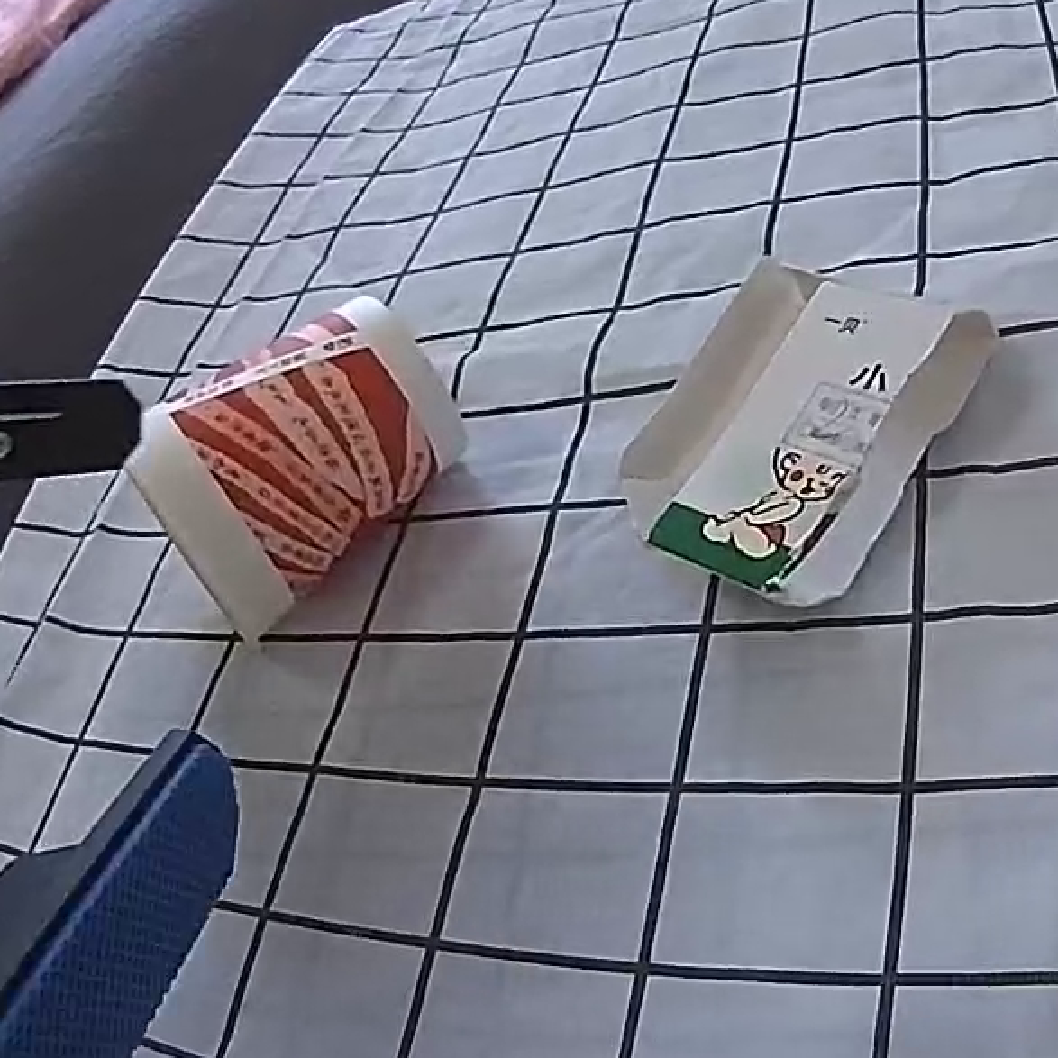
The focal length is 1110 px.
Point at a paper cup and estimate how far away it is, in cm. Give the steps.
Location: (314, 438)
Endpoints: (242, 361), (357, 536)
Apparent span = √((357 − 242)² + (536 − 361)²) = 209 px
Real span ≈ 5.4 cm
Distance = focal length × real span ÷ apparent span = 1110 × 5.4 ÷ 209 = 28.7 cm
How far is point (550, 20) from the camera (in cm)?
51.9
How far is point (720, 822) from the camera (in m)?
0.21
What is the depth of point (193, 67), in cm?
80.8
